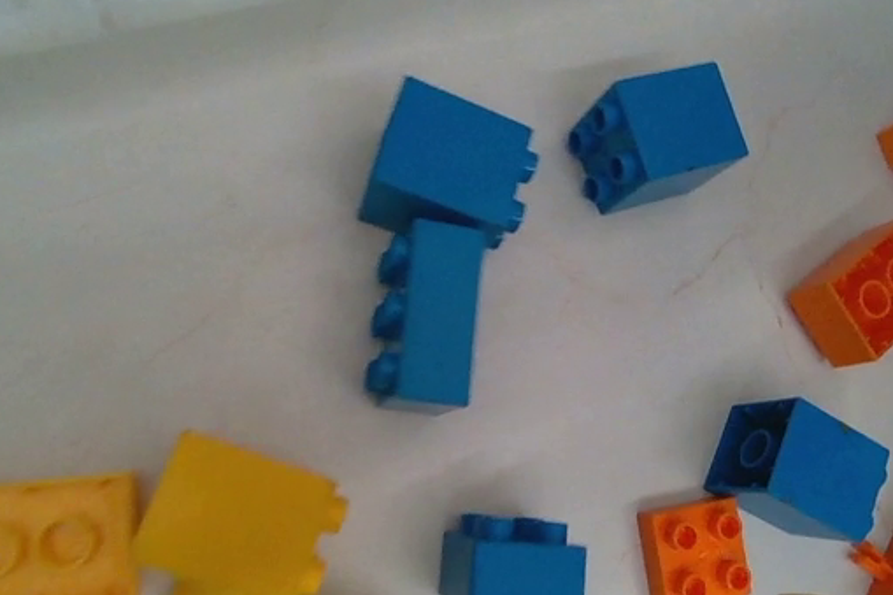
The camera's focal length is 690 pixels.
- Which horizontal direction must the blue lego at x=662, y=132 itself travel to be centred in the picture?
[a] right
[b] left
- b
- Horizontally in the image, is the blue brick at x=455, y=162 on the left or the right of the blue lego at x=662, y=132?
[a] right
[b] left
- b
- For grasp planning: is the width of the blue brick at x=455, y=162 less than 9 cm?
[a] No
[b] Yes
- b
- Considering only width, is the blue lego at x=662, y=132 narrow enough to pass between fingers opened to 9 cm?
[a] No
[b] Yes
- b
